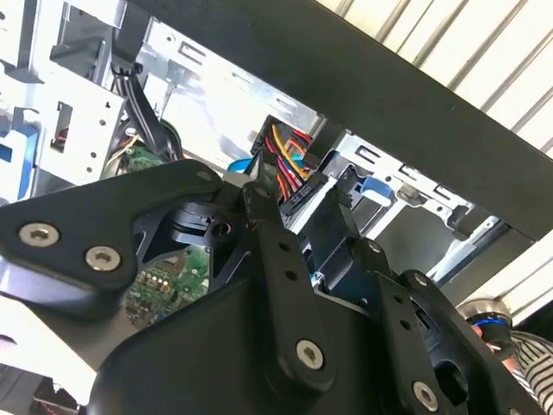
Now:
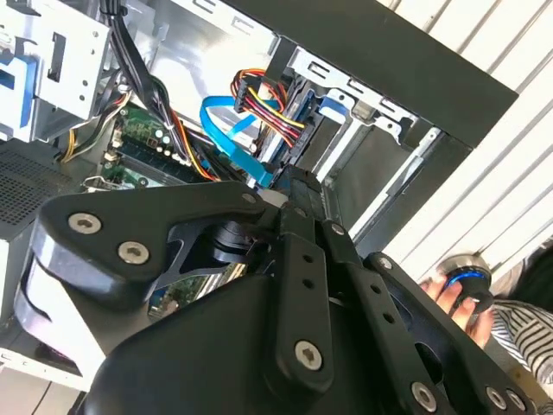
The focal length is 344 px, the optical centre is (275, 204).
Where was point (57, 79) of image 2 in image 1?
[61, 150]
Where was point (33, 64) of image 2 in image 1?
[33, 135]
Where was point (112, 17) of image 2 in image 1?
[126, 78]
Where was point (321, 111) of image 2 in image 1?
[363, 192]
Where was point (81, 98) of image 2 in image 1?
[88, 170]
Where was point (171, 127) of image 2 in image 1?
hidden
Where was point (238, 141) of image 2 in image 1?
hidden
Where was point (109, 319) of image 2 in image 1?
on the gripper
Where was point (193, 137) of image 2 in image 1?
hidden
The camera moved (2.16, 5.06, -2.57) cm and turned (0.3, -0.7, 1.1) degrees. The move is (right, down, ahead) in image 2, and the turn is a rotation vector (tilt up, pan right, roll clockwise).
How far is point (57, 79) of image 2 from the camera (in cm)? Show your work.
Match in image 1: (61, 150)
Lens distortion: small
Corrected for the turn = (61, 150) rotated by (-0.3, 0.7, -1.1) degrees = (66, 156)
Parallax in y = 156 - 79 = 77 px
Pixels from centre = 156 - 204 = -48 px
Depth = (focal length * move down - pixels from centre * move ahead) / parallax = (344 * 5.06 - (-48) * (-2.57)) / 77 = (1740.64 - 123.36) / 77 = 1617.28 / 77 = 21.0 cm
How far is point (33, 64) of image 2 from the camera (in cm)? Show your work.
Match in image 1: (33, 135)
Lens distortion: small
Corrected for the turn = (33, 135) rotated by (-0.3, 0.7, -1.1) degrees = (38, 142)
Parallax in y = 142 - 64 = 78 px
Pixels from centre = 142 - 204 = -62 px
Depth = (focal length * move down - pixels from centre * move ahead) / parallax = (344 * 5.06 - (-62) * (-2.57)) / 78 = (1740.64 - 159.34) / 78 = 1581.3 / 78 = 20.3 cm
